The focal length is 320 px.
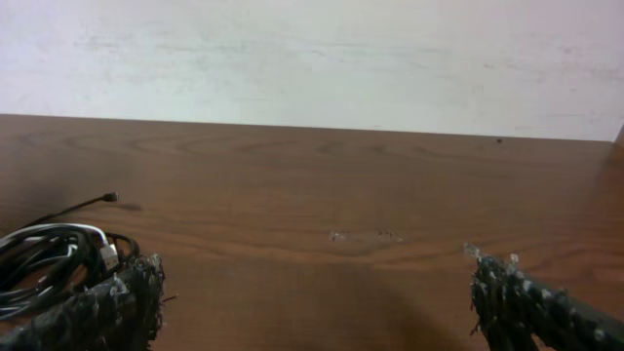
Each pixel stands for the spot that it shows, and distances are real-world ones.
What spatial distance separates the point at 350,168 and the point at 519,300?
1.385 ft

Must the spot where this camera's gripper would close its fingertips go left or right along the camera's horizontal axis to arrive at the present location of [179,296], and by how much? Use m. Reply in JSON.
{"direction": "left", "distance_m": 0.117}

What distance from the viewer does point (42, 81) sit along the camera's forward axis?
0.602m

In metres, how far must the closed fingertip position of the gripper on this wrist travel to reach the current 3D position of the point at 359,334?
0.196

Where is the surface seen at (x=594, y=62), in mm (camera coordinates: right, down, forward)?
(486, -190, 535)

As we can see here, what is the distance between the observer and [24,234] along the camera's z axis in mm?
309

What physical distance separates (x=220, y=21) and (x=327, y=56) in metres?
0.189

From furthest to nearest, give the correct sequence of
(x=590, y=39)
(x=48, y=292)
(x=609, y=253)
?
(x=590, y=39), (x=609, y=253), (x=48, y=292)

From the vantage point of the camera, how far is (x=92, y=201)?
15.76 inches

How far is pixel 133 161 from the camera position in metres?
0.491

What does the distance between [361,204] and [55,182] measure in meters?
0.422

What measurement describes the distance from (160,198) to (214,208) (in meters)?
0.078

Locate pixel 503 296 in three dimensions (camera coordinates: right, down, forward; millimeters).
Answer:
(50, 31, 80)

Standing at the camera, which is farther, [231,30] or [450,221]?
[231,30]

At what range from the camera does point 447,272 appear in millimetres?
319

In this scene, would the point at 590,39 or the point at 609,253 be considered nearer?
the point at 609,253

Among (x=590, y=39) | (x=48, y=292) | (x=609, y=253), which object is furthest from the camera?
(x=590, y=39)

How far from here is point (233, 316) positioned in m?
0.270

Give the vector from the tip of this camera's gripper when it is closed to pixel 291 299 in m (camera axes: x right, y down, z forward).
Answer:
(-0.016, 0.079, 0.192)

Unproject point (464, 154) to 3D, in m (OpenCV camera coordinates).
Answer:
(0.269, -0.034, 0.545)

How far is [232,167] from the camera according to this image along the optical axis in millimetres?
486

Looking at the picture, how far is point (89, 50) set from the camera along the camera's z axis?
568 mm

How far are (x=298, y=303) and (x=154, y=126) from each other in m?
0.481

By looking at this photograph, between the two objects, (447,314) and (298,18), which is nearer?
(447,314)

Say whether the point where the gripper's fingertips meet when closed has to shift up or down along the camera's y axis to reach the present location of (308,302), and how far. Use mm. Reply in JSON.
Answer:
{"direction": "down", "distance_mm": 81}

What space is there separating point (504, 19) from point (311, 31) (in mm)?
315

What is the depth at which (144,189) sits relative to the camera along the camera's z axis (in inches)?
16.84
